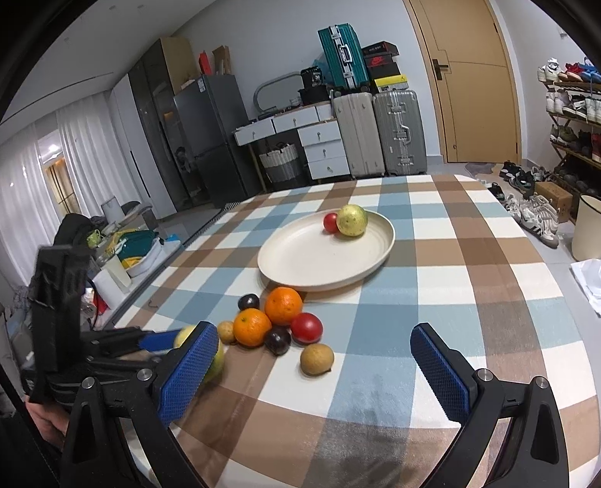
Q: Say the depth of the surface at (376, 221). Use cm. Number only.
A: 35.2
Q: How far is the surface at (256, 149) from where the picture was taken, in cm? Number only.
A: 219.0
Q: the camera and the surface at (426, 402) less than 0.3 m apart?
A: Yes
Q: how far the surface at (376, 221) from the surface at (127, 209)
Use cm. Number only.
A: 209.8
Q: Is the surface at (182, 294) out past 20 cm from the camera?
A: Yes
